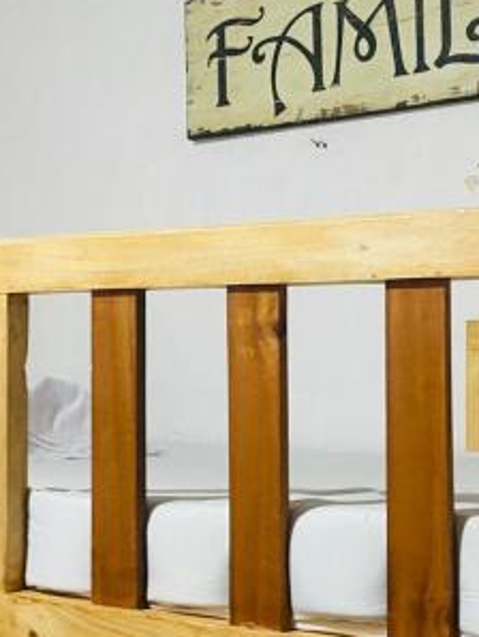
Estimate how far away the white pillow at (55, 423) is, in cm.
179.6
